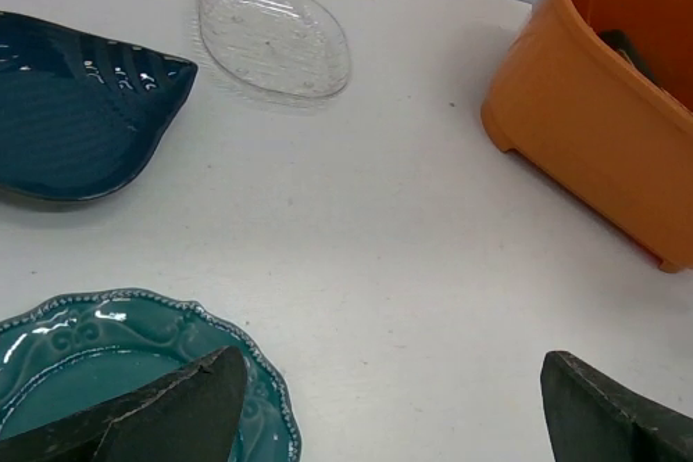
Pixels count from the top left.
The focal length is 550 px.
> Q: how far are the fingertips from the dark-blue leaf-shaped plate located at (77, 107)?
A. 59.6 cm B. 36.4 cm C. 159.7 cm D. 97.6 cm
B
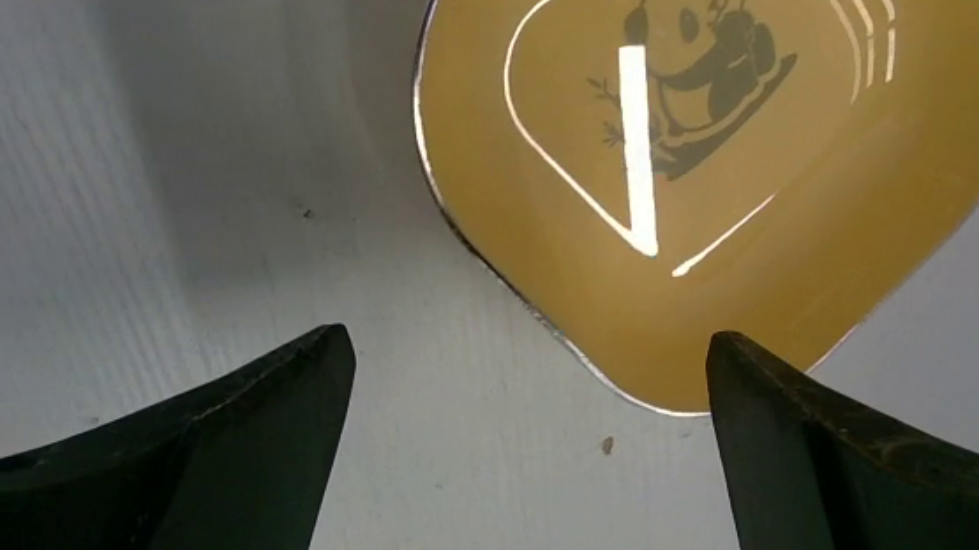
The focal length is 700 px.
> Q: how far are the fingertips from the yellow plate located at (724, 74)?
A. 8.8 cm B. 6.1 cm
A
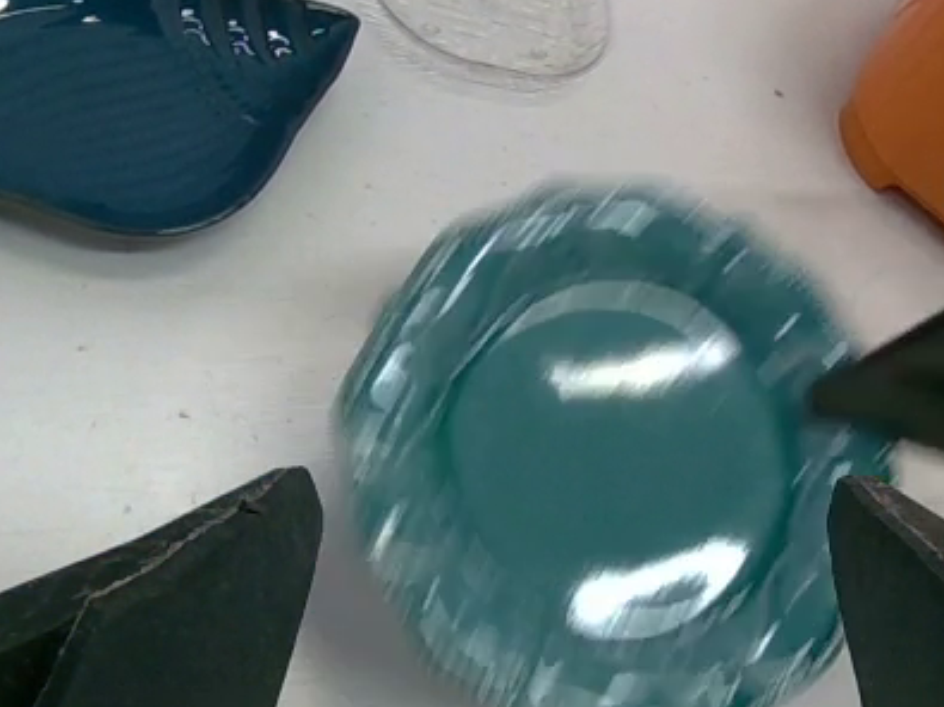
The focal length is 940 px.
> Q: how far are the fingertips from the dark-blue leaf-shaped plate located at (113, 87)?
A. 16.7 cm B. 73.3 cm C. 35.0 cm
C
